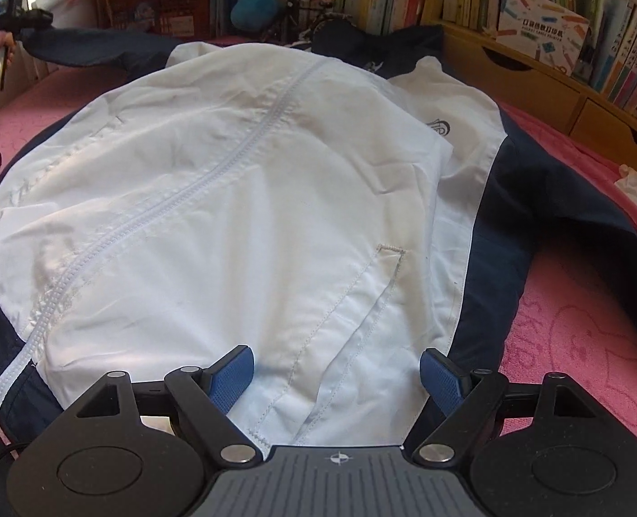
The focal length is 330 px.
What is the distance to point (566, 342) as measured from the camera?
0.176m

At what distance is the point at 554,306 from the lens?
19.4 centimetres

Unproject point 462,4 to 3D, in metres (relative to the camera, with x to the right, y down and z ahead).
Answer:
(0.206, -0.386, 0.369)

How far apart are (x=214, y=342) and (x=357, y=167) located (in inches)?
5.88

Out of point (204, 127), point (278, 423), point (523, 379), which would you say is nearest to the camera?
point (278, 423)

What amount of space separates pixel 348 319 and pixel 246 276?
0.198 feet

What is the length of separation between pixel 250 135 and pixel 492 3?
424 millimetres

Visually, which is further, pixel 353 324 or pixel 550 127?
pixel 550 127

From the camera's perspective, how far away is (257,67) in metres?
0.264

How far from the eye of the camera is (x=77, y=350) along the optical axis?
13.2cm

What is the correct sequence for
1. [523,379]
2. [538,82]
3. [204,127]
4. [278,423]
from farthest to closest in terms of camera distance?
[538,82]
[204,127]
[523,379]
[278,423]

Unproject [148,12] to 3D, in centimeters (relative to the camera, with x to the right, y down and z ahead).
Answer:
(-35.0, -49.7, 48.5)

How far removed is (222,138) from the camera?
0.246m

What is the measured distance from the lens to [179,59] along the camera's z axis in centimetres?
29.3

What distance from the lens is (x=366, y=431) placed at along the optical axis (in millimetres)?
130

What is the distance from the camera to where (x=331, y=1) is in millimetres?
426

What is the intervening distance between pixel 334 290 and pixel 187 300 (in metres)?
0.078

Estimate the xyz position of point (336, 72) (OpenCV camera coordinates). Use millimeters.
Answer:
(13, -160, 260)

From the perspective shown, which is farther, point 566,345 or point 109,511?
point 566,345

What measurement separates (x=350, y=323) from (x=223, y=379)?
0.259ft

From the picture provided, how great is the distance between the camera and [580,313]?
191 mm

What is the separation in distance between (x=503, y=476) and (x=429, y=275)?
0.146m
